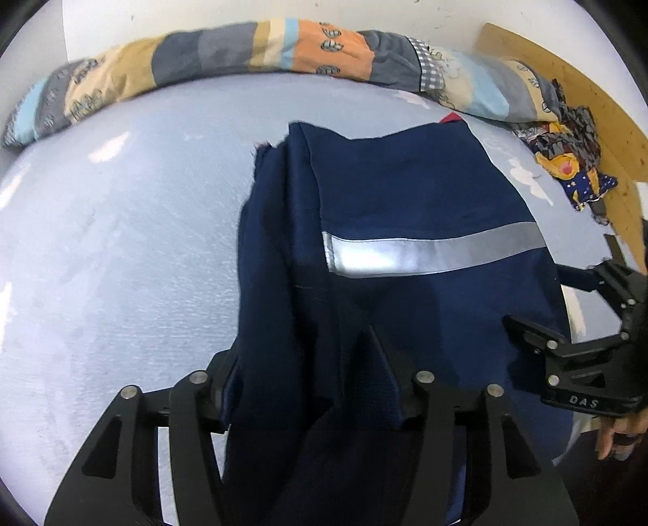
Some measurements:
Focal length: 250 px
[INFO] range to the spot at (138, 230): 178 millimetres
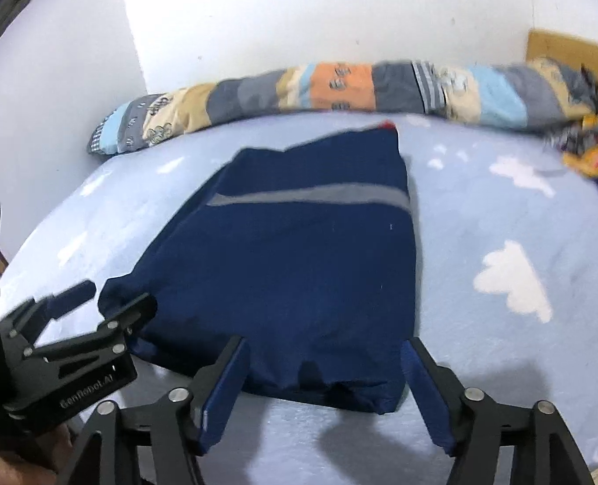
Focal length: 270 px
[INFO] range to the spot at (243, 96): 659 millimetres
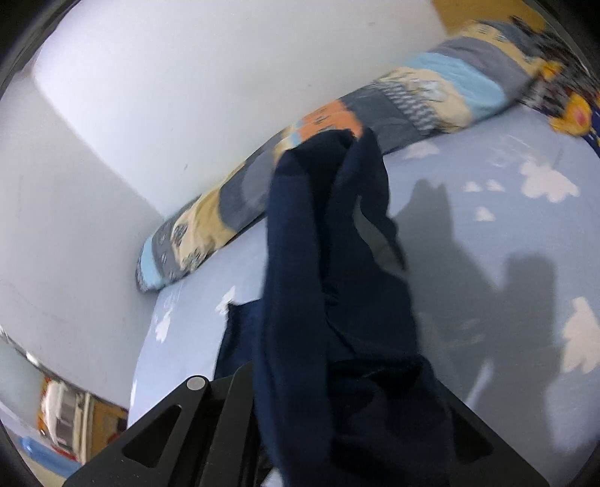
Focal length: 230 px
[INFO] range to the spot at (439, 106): 386 millimetres
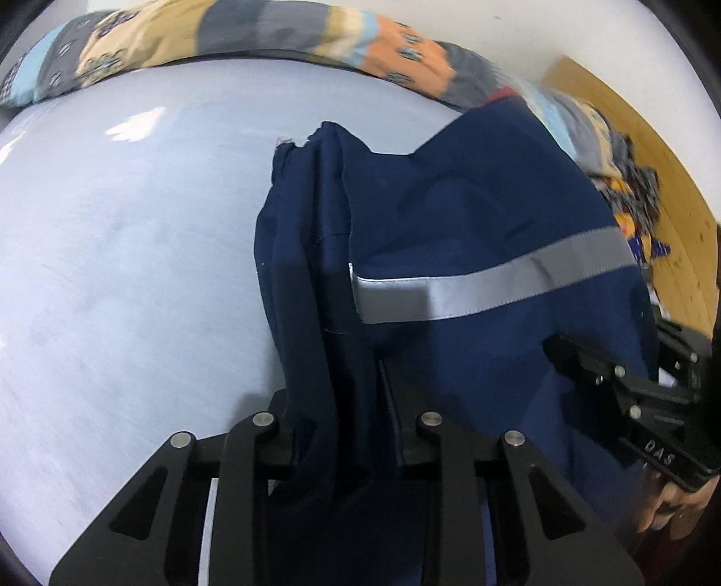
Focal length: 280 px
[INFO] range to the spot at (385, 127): 311 millimetres
